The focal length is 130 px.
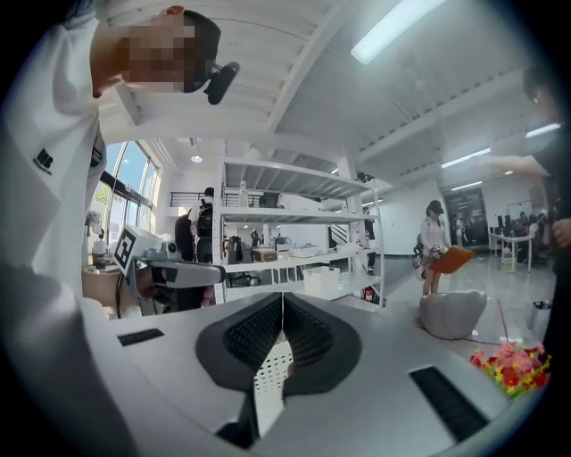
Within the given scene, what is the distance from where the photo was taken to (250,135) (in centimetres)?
170.7

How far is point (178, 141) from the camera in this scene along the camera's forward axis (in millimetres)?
4298

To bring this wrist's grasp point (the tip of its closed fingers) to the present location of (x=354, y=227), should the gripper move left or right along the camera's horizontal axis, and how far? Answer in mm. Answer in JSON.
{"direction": "right", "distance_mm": 1178}

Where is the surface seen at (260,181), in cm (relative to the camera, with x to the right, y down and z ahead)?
(-26.9, -52.8, 152.6)

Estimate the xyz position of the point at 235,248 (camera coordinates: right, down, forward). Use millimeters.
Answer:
(-384, 175, 1018)

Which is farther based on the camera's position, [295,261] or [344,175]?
[344,175]

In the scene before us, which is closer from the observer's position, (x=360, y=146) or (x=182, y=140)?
(x=360, y=146)

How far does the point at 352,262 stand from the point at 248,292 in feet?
5.762

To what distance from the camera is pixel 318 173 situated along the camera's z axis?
135.3cm

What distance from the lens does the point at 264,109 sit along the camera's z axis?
1.538 meters

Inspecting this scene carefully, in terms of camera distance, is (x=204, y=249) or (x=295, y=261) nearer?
(x=295, y=261)

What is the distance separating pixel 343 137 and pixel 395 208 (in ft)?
13.544

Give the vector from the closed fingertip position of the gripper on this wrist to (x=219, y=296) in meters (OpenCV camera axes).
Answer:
(-0.455, 0.458, 0.749)

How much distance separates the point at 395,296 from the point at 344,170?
2727 mm

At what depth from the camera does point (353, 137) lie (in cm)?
206.9

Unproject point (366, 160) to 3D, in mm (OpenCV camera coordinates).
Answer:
(1778, -1429, 2458)

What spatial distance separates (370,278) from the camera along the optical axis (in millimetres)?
1673

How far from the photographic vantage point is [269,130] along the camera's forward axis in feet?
5.700

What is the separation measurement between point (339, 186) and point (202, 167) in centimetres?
779.8

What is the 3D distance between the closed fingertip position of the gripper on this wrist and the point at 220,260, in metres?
0.950

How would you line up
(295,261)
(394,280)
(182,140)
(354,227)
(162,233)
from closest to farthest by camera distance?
1. (295,261)
2. (354,227)
3. (394,280)
4. (182,140)
5. (162,233)

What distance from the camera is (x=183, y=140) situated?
14.204ft

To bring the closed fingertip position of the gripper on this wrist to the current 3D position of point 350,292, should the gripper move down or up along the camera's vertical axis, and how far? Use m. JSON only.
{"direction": "down", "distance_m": 0.674}

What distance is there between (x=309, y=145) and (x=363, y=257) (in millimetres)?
2107

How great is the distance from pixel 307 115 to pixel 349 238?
2.105 meters

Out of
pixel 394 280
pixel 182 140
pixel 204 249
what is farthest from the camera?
pixel 182 140

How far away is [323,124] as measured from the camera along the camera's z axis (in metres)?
1.841
